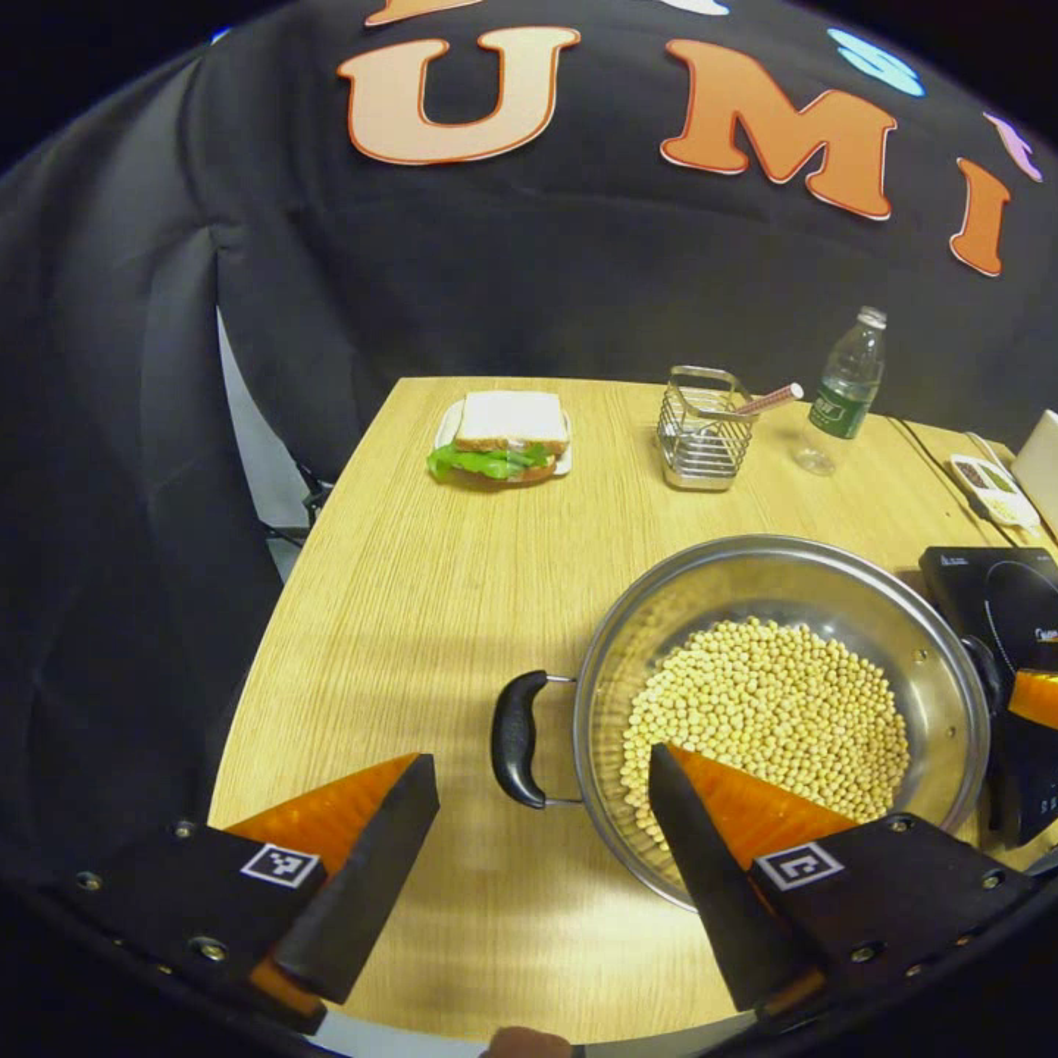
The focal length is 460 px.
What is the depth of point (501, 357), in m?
0.631
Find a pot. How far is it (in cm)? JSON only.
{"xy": [773, 578], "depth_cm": 28.6}
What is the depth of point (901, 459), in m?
0.488
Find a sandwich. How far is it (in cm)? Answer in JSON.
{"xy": [506, 445], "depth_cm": 41.2}
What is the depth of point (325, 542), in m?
0.373
